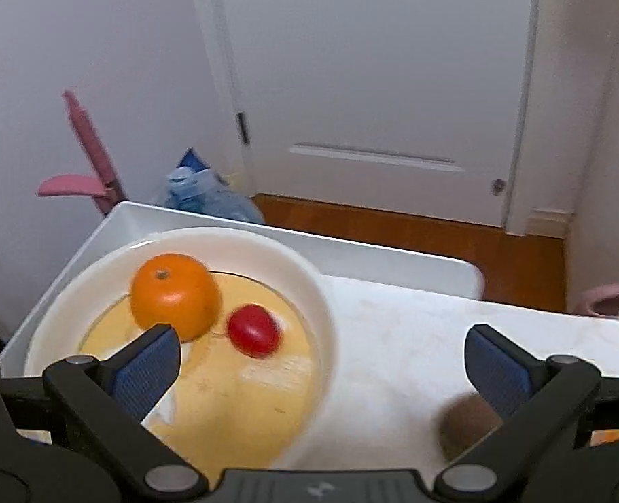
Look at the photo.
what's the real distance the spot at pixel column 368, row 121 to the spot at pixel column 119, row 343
about 43in
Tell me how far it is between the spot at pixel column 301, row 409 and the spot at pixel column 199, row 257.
about 5in
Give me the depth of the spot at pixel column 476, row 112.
about 46in
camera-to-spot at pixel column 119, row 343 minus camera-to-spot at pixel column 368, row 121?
about -38in
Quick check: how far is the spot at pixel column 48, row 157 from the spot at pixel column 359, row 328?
about 30in
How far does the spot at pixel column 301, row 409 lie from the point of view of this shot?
about 11in
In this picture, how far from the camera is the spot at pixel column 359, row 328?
about 13in
